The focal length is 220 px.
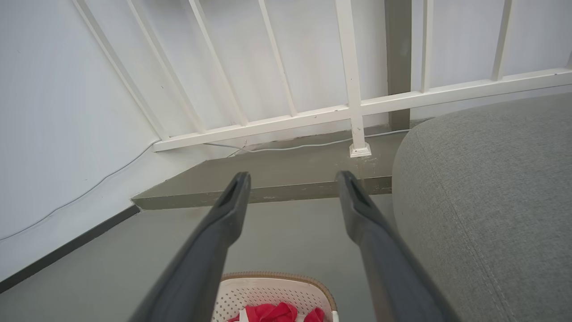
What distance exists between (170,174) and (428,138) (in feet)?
3.405

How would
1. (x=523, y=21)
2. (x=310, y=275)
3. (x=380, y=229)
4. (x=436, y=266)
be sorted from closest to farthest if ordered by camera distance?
(x=380, y=229) < (x=436, y=266) < (x=310, y=275) < (x=523, y=21)

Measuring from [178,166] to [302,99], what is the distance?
25.94 inches

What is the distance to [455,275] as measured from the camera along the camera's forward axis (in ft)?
0.705

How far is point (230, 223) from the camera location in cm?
8.0

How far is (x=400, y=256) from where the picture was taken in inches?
2.54

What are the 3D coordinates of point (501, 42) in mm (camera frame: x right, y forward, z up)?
(541, 523, 298)

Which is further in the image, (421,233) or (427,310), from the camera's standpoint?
(421,233)

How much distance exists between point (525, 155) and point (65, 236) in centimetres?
140.7

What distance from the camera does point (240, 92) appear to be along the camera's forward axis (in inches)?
39.02

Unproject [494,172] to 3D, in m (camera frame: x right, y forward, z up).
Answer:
(0.241, 0.246, -0.014)

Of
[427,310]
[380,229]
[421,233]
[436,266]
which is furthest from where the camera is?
[421,233]

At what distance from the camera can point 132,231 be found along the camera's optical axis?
2.956 ft

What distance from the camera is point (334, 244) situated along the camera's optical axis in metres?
0.600

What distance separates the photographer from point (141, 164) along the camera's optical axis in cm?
94.7

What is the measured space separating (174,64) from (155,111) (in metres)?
0.237

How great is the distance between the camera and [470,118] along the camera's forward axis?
13.30 inches

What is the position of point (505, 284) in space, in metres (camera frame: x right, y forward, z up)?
(0.182, 0.172, -0.103)

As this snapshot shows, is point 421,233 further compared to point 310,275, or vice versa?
point 310,275

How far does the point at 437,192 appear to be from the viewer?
0.923 ft

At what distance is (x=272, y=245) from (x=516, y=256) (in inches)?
22.09

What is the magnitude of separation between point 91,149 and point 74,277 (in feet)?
1.589

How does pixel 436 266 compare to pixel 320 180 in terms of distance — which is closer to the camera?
pixel 436 266
